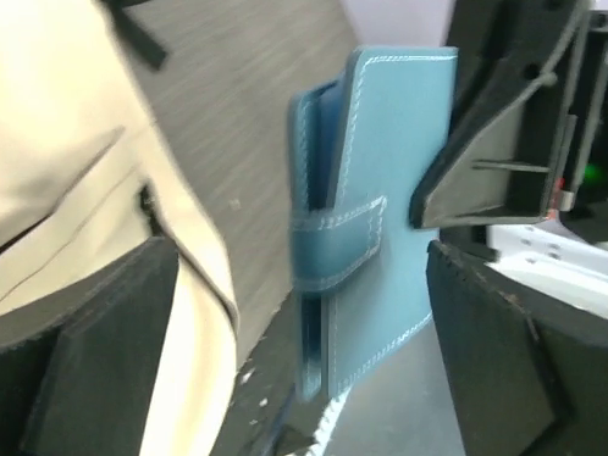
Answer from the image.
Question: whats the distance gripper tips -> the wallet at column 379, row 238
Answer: Close to 0.024 m.

